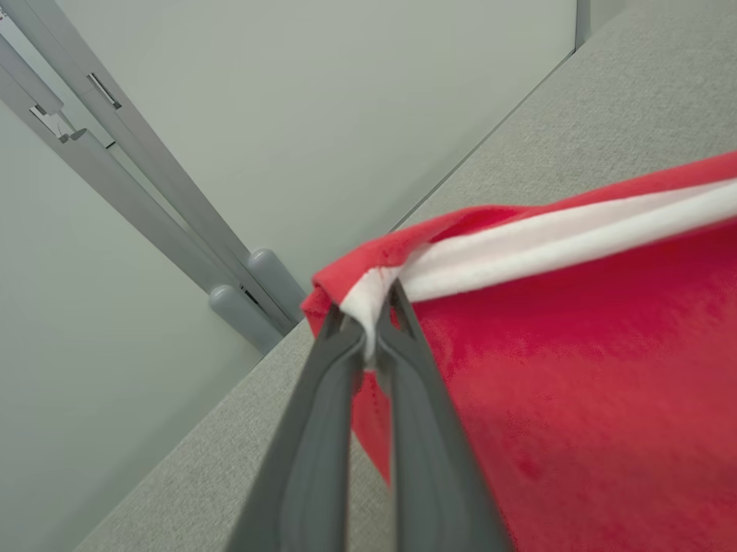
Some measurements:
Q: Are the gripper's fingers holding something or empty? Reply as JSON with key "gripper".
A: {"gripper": "holding something"}
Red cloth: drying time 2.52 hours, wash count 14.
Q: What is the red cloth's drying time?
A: 2.52 hours
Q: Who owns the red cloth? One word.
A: Unknown
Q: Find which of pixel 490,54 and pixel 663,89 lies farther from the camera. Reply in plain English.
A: Looking at pixel 490,54 and pixel 663,89, the one further back is pixel 490,54.
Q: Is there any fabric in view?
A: Yes, there is.
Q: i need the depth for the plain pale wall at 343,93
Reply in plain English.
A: The distance between the lens and the plain pale wall at 343,93 is 46.7 cm.
